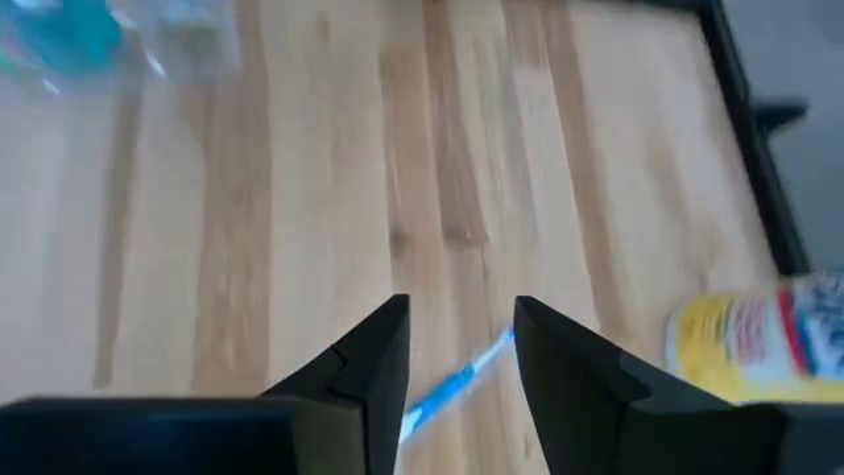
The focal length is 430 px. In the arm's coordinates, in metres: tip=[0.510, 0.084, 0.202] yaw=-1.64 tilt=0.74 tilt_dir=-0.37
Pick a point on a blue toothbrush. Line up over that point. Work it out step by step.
Blue toothbrush: pixel (454, 383)
Spot straight below the gripper: (357, 362)
Offset right in the picture ≈ 0.071 m
Offset up in the picture ≈ -0.013 m
Picture right, in the arm's axes = (cos(yaw), sin(yaw)) = (cos(-1.64), sin(-1.64)) = (-0.069, -0.998)
Picture up, in the arm's axes = (-sin(yaw), cos(yaw)) = (0.998, -0.069)
Move = offset right × picture right + offset up × picture up = 0.071 × (-0.069, -0.998) + (-0.013) × (0.998, -0.069) = (-0.018, -0.070) m
Goal = tip + move = (0.510, 0.084) + (-0.018, -0.070) = (0.492, 0.014) m
Distance to move = √((-0.018)² + (-0.070)²) = 0.072 m
Lined up before the move (within 0.02 m)? 0.072 ≥ 0.02, so no
